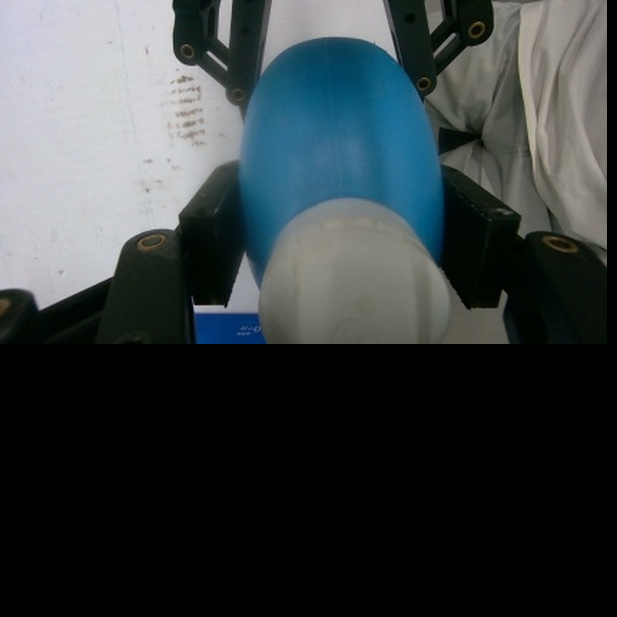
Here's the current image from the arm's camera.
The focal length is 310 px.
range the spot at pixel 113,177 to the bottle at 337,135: 34.3 cm
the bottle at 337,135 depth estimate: 6.7 cm
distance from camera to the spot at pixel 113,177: 33.5 cm
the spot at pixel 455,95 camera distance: 43.5 cm
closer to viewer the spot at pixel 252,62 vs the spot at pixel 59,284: the spot at pixel 252,62
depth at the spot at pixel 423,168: 7.3 cm
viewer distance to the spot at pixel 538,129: 36.6 cm
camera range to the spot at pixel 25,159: 33.8 cm
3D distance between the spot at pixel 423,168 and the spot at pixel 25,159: 42.6 cm
